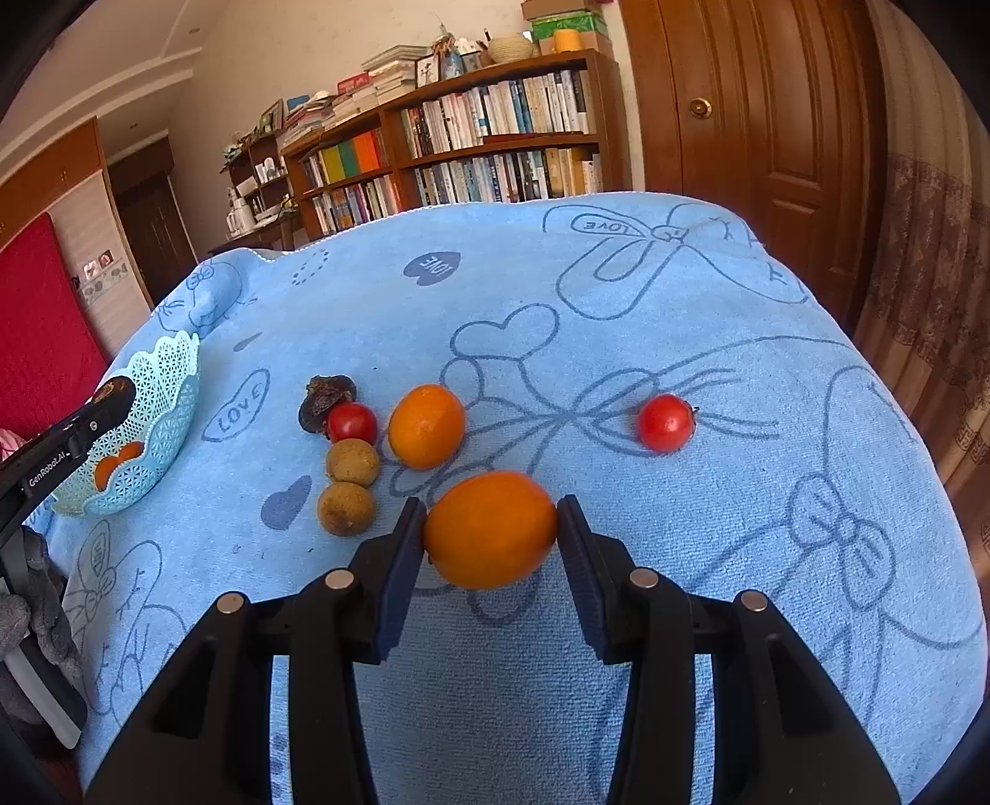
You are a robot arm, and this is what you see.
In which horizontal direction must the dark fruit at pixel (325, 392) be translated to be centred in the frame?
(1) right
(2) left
1

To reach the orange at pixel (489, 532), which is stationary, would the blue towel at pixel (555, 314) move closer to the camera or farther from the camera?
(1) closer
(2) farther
1

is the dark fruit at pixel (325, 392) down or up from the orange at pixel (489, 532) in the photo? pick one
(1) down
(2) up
2

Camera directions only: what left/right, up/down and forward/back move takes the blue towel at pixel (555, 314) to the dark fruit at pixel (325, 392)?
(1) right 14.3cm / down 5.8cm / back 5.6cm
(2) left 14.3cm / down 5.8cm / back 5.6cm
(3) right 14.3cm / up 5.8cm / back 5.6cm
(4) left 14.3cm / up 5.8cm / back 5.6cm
2

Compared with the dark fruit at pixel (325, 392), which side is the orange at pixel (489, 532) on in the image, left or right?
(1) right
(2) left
1

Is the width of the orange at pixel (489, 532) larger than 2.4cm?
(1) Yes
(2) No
1

